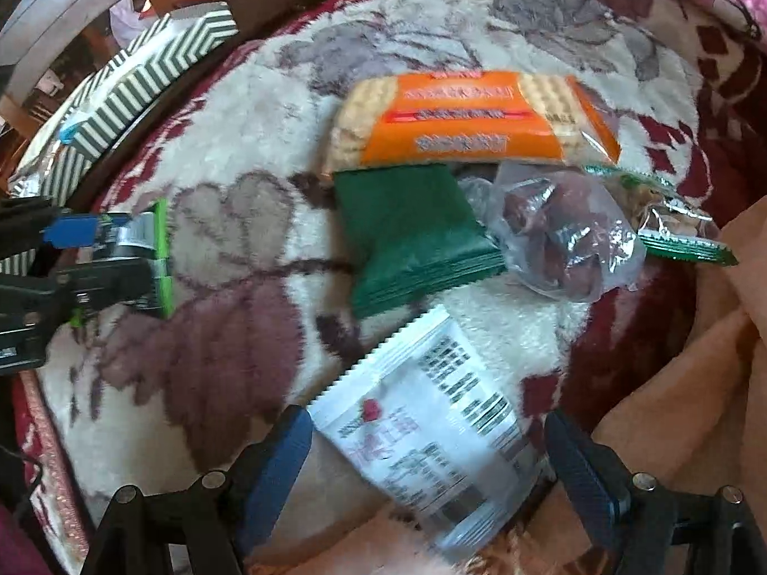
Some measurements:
Tell me the width of the dark green packet in the real world.
A. 17 centimetres
B. 3 centimetres
C. 5 centimetres
D. 9 centimetres
C. 5 centimetres
How far is the orange-wrapped cracker pack from where the picture was taken?
A. 2 centimetres
B. 6 centimetres
C. 4 centimetres
D. 12 centimetres
D. 12 centimetres
